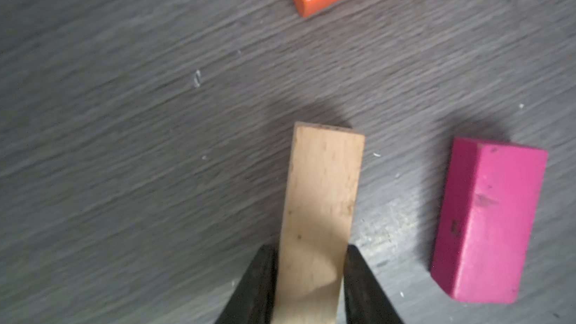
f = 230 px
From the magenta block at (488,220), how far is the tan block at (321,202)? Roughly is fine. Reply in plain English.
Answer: Approximately 6 centimetres.
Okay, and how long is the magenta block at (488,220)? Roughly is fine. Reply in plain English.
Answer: About 6 centimetres.
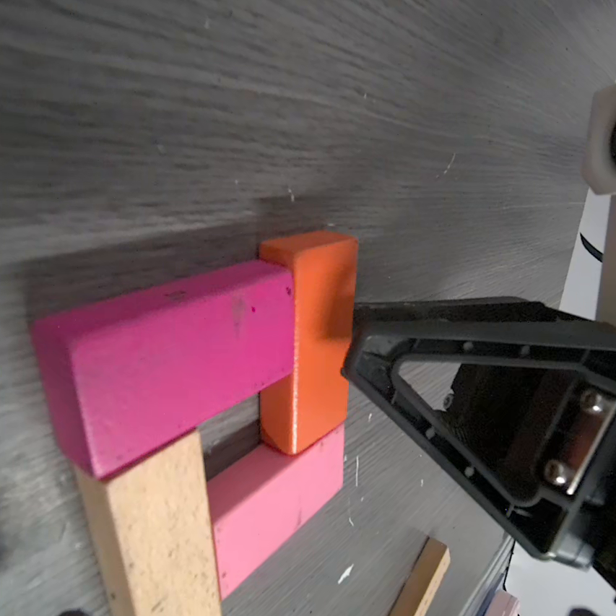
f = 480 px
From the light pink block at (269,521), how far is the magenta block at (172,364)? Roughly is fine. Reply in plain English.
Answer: Approximately 7 centimetres.
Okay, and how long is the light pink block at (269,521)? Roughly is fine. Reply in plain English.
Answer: About 6 centimetres.
